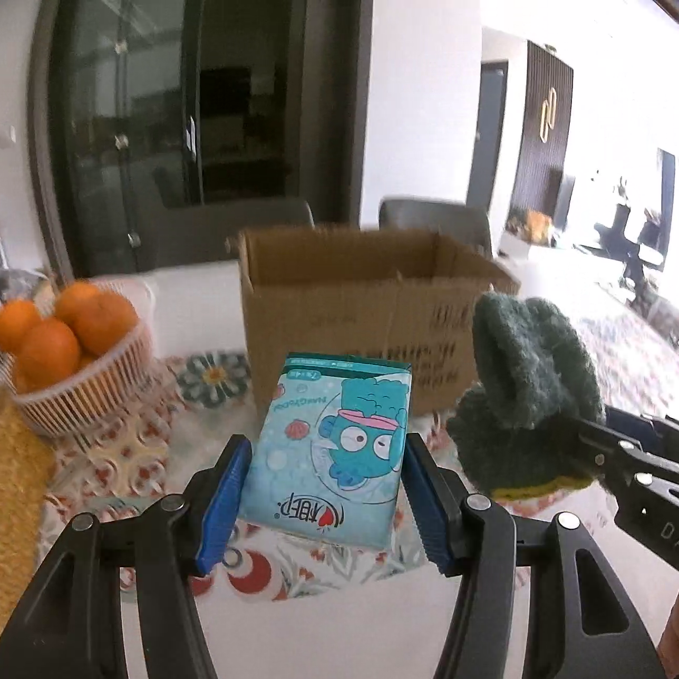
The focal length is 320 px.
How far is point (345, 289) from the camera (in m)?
0.21
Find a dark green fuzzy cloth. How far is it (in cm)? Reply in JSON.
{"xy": [534, 362], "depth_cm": 11.9}
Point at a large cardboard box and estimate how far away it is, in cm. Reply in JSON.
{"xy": [370, 293], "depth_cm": 21.4}
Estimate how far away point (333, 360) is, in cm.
12.6
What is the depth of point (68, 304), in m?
0.28
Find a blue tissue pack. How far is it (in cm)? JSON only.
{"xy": [323, 477], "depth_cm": 10.0}
